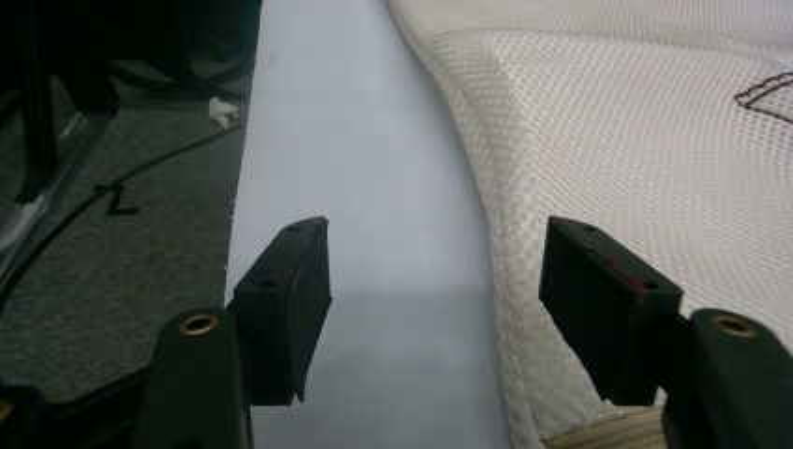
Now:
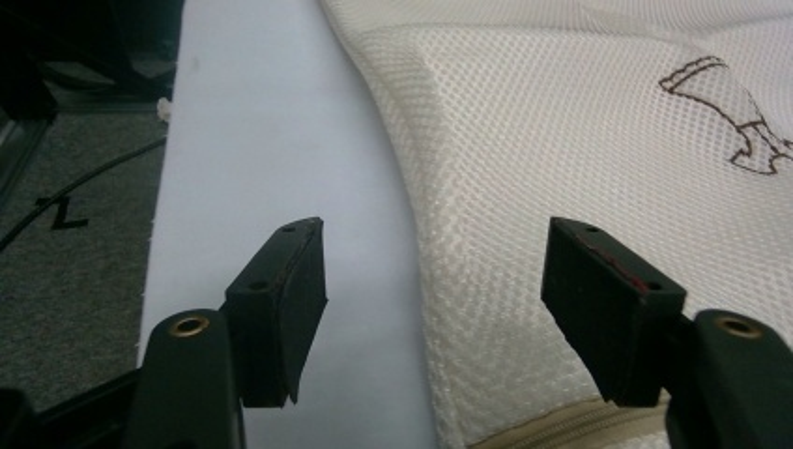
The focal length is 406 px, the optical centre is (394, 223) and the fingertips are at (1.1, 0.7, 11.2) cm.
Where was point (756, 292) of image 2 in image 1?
out of view
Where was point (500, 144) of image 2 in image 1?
[571, 149]
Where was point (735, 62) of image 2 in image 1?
out of view
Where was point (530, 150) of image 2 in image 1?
[600, 157]
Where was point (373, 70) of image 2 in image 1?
[446, 70]
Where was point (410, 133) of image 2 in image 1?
[484, 132]
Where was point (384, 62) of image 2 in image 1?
[459, 63]
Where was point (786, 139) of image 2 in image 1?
out of view
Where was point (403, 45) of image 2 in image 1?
[478, 48]
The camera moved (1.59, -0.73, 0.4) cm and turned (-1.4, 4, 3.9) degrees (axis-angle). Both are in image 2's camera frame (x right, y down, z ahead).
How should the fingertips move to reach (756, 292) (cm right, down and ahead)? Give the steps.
Match in image 1: out of view, so can't triangulate
Depth by eye ≈ 14.5 cm
Right of the camera ≈ 13.1 cm
Down from the camera ≈ 2.5 cm
From the fingertips = (right, down, depth) − fingertips = (13.1, 2.5, 14.5) − (1.1, 0.7, 11.2) = (12.0, 1.8, 3.3) cm
Between the fingers? no
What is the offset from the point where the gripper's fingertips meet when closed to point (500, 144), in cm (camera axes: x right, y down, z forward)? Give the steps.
Match in image 1: (571, 149)
Lens distortion: small
With the camera's turn undone = (571, 149) rotated by (1.4, -4, -3.9) degrees = (533, 130)
Parallax in x = 533 − 500 = 33 px
Pixels from centre = 533 − 394 = 139 px
Depth = (focal length × move right − pixels from centre × move ahead) / parallax = (406 × 1.59 − 139 × 0.4) / 33 = (645.54 − 55.6) / 33 = 589.94 / 33 = 17.9 cm
Right of the camera = (x − centre x) × depth / focal length = (500 − 394) × 17.9 / 406 = 4.7 cm
Down from the camera = (y − centre y) × depth / focal length = (144 − 223) × 17.9 / 406 = -3.5 cm
From the fingertips = (right, down, depth) − fingertips = (4.7, -3.5, 17.9) − (1.1, 0.7, 11.2) = (3.6, -4.2, 6.7) cm
Between the fingers? no
